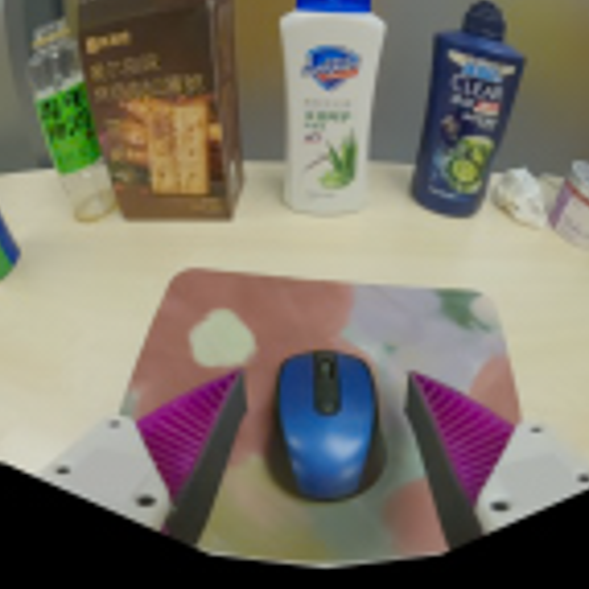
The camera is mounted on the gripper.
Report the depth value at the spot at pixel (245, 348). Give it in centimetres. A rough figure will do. 24
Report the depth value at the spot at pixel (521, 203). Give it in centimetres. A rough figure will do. 31
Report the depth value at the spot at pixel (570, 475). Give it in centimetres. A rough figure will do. 7
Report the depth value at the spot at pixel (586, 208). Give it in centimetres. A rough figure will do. 26
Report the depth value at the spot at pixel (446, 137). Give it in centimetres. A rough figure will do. 27
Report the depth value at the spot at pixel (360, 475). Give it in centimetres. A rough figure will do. 17
